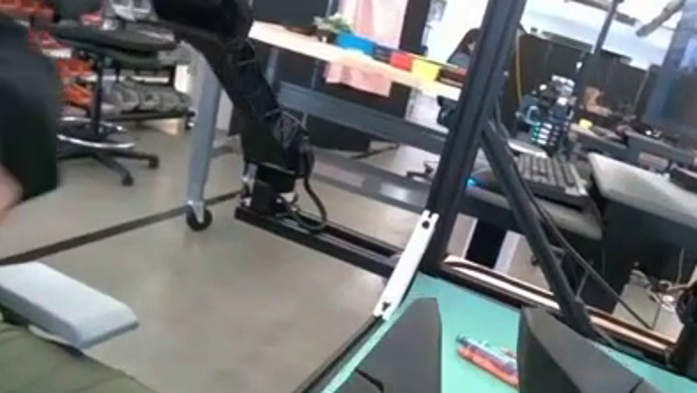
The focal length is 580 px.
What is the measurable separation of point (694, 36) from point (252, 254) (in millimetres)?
1948

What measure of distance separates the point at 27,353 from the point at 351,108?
2.802 meters

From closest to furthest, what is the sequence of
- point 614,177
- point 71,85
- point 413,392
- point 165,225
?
1. point 413,392
2. point 614,177
3. point 165,225
4. point 71,85

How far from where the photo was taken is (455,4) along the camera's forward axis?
3800 millimetres

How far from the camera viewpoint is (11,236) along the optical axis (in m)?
2.288

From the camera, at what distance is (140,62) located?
3465 mm

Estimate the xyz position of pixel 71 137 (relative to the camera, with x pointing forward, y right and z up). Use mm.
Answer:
(3192, -1401, 296)

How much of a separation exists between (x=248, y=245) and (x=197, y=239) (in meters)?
0.224

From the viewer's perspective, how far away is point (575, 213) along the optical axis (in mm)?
1096

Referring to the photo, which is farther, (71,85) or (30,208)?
(71,85)

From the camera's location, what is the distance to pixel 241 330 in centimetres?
201.8

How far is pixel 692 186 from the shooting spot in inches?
50.48

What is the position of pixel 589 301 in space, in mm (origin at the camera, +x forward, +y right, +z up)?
(1012, 453, -197)

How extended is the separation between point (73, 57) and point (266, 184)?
9.623ft

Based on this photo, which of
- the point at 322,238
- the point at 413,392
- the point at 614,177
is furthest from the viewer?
the point at 614,177

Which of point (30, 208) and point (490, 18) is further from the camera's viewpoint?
point (30, 208)

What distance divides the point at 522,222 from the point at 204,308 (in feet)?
5.388

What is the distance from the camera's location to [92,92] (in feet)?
10.682

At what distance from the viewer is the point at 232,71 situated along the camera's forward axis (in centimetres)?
64.7

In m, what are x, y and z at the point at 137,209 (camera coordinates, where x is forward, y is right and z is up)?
(2.777, -0.948, -0.067)

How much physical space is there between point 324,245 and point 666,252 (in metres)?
0.655

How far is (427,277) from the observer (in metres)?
0.761

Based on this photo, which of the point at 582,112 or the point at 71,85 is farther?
the point at 582,112
